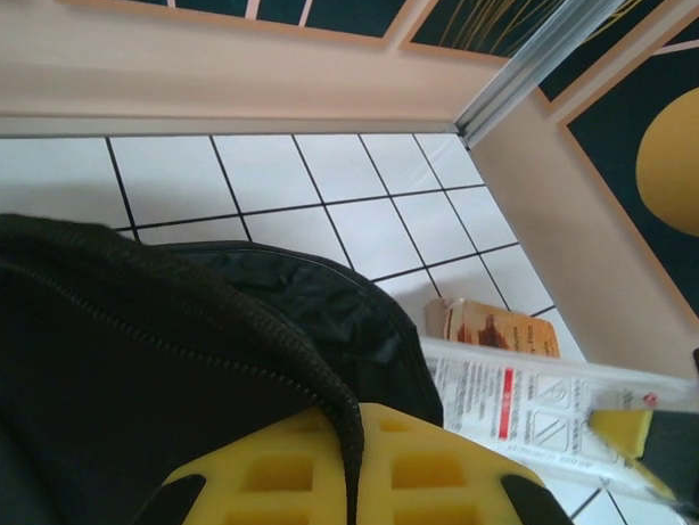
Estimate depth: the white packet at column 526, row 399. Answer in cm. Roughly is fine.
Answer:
Somewhere near 33 cm.
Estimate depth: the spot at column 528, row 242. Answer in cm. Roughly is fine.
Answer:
Somewhere near 72 cm.
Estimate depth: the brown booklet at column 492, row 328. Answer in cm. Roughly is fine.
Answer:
Somewhere near 50 cm.
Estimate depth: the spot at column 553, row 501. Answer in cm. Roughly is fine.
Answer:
Somewhere near 6 cm.
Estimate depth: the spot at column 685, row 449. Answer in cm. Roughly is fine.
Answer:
Somewhere near 29 cm.
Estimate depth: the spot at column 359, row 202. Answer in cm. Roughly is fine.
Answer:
Somewhere near 53 cm.
